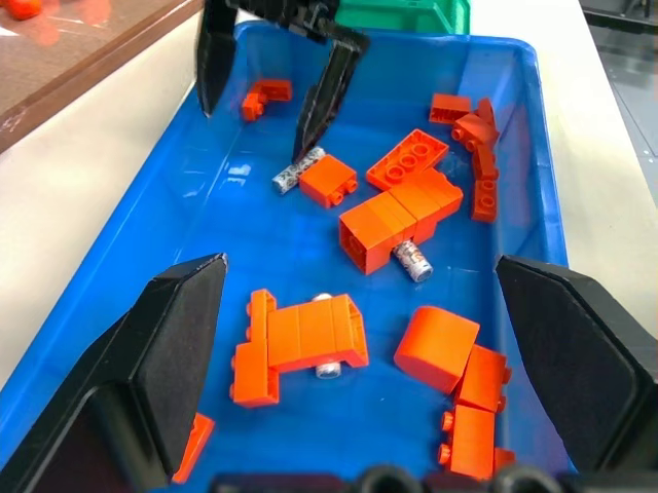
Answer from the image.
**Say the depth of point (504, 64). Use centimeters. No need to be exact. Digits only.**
30

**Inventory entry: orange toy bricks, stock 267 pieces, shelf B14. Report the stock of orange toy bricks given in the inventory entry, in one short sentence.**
The stock of orange toy bricks is 267 pieces.

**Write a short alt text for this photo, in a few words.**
Orange blocks and silvery cylinders in a blue tray

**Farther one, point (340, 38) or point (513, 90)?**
point (513, 90)

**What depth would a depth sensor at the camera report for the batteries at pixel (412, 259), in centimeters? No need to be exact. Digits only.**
23

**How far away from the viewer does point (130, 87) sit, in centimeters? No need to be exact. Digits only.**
36

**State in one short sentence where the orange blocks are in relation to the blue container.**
The orange blocks are inside the blue container.

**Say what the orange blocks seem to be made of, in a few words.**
Hard plastic

